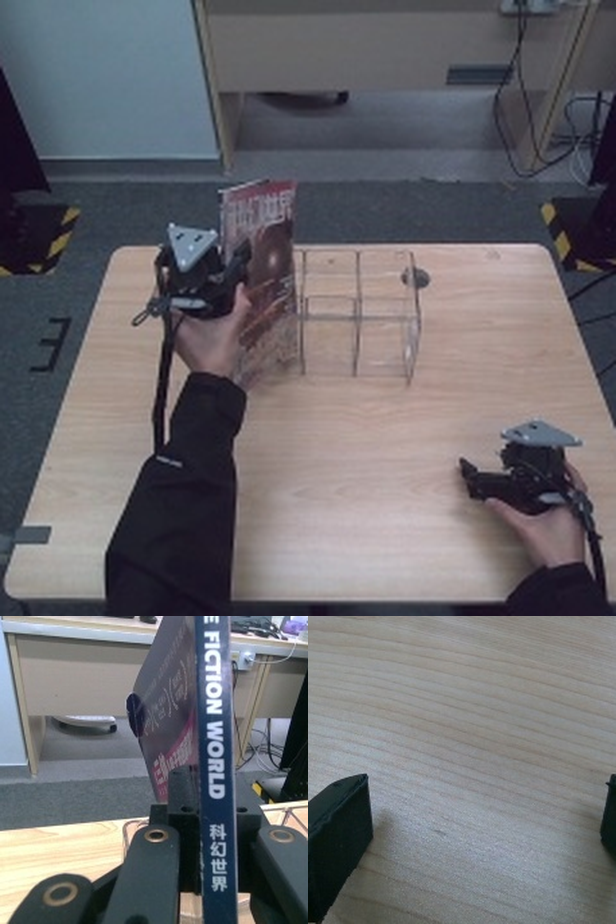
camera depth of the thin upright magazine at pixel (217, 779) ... 0.062m.
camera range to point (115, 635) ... 1.241m.
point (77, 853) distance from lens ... 0.385m.
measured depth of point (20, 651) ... 1.221m.
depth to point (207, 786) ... 0.063m.
